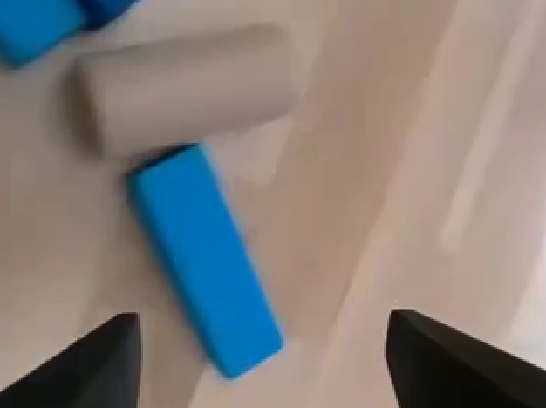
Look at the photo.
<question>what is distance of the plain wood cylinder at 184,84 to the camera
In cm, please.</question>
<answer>Depth: 15.5 cm.</answer>
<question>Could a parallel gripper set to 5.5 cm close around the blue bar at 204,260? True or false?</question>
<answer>true</answer>
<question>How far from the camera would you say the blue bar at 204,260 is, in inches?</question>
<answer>Around 7.1 in.</answer>
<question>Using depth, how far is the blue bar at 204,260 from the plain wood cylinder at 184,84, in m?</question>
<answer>Somewhere around 0.055 m.</answer>
